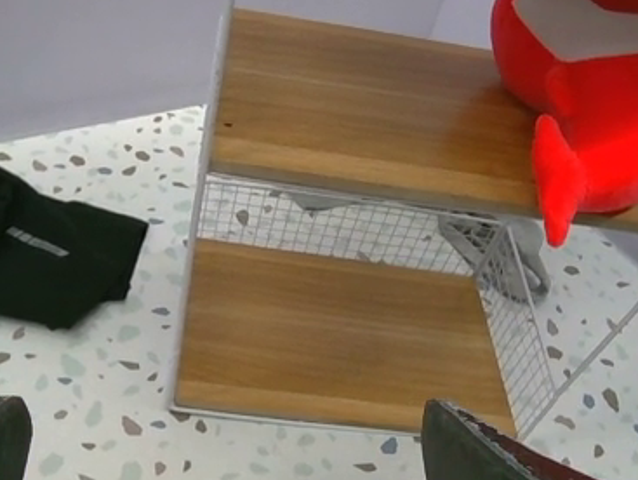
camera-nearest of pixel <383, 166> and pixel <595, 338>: Pixel <383, 166>.
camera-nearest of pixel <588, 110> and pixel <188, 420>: Pixel <588, 110>.
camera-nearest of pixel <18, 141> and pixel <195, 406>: Pixel <195, 406>.
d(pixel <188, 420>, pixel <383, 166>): 267 mm.
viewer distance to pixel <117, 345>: 561 mm.
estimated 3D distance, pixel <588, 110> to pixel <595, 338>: 378 mm.
